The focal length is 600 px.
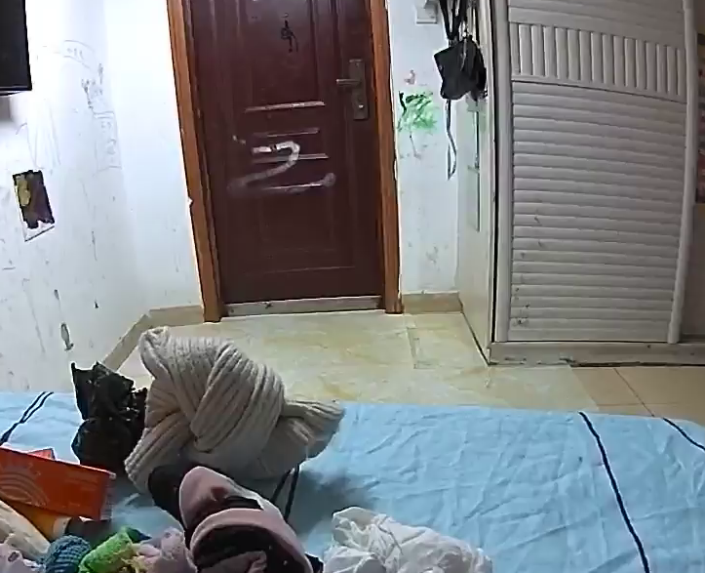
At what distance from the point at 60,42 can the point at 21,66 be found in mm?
460

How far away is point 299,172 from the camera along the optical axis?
8.634 feet

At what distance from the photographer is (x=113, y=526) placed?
0.254 meters

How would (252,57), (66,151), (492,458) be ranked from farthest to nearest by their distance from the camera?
(252,57)
(66,151)
(492,458)

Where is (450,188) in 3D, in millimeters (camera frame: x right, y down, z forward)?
(425, -441, 2611)

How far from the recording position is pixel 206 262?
268.9cm

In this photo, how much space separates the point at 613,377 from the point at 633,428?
1.941m

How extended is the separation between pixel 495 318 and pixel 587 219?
500 mm

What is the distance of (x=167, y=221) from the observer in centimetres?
265.0

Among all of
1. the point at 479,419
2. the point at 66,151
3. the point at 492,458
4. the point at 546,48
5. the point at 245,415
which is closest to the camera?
the point at 245,415

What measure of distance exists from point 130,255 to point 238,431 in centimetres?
252.5

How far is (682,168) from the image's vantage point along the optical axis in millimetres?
1951

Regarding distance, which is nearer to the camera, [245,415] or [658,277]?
[245,415]

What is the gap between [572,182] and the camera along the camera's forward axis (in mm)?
1981

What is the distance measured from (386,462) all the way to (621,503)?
4.86 inches

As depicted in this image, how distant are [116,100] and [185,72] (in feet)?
1.088

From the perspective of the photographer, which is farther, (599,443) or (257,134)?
(257,134)

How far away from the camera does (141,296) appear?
2721 mm

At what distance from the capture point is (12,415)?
14.49 inches

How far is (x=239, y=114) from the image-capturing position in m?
2.558

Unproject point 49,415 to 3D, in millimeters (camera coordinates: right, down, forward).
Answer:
(-208, 79, 366)

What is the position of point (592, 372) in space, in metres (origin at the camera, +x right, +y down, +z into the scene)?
(0.897, 0.284, 2.100)

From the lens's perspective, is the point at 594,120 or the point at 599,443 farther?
the point at 594,120
